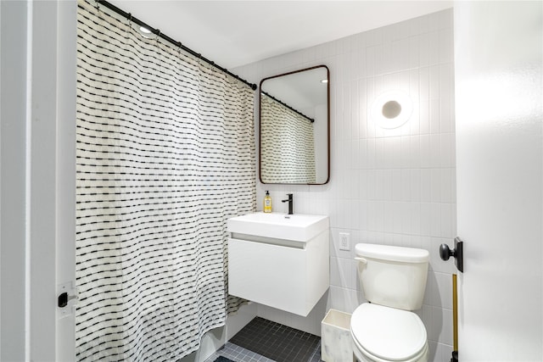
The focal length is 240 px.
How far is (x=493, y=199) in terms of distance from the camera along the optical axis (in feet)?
1.57

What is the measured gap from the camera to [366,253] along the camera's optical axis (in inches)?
60.7

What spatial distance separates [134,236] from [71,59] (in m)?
1.04

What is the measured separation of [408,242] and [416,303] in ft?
1.20

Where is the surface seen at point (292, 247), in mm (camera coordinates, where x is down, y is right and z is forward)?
(429, 135, 1524)

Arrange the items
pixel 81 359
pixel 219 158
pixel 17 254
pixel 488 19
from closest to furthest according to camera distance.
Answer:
pixel 17 254
pixel 488 19
pixel 81 359
pixel 219 158

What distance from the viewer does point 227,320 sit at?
1.91 metres

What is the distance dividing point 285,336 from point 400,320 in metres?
0.97

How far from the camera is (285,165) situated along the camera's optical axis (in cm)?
208

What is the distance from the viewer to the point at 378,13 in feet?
5.08

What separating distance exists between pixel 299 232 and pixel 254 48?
1.55 meters

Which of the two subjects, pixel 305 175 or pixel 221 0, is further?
pixel 305 175

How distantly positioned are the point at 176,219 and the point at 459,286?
1398 millimetres

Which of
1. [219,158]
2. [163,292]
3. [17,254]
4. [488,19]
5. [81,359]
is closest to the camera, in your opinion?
[17,254]

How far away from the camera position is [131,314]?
119cm

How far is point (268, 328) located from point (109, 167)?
178cm

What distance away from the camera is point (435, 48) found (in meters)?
1.53

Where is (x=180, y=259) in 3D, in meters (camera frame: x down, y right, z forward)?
(0.49, -0.57, 1.46)

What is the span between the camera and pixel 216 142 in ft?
5.96

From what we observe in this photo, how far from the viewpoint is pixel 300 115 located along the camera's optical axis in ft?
6.61

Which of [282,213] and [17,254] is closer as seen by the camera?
[17,254]

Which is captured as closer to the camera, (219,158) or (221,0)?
(221,0)

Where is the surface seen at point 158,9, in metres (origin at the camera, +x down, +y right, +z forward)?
(-1.06, -0.70, 1.46)
